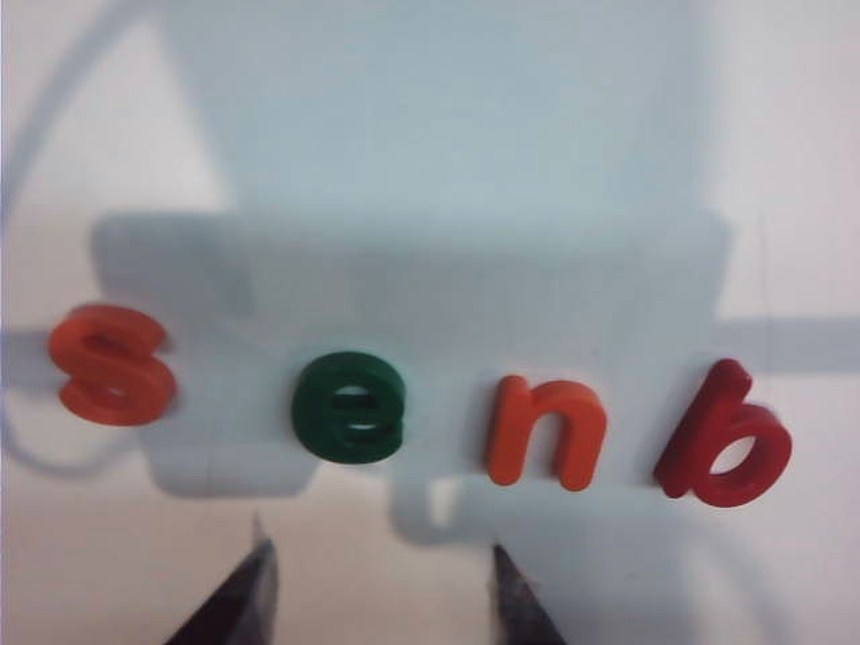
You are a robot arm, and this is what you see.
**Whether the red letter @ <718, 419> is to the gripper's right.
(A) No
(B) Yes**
B

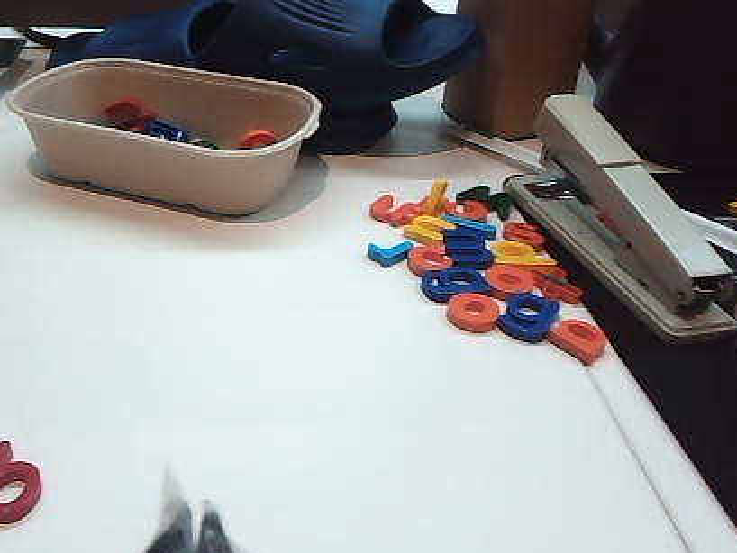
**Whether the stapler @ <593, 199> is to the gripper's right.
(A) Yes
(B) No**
A

